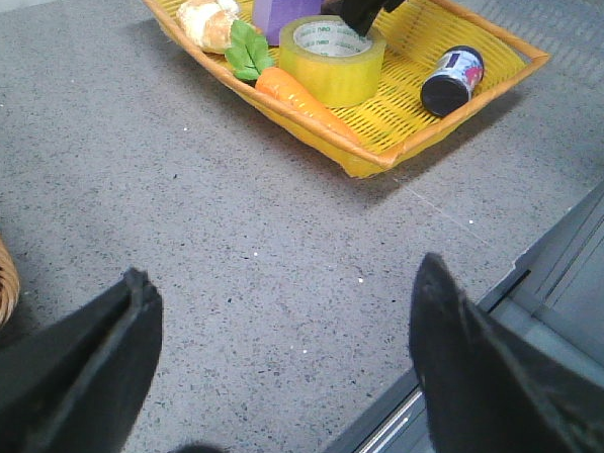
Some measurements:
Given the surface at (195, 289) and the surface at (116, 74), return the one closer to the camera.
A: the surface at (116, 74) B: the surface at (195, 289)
B

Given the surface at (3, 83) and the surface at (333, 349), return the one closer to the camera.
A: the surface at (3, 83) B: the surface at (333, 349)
B

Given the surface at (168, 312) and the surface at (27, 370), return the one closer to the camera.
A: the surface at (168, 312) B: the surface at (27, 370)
B

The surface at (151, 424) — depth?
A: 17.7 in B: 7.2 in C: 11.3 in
C

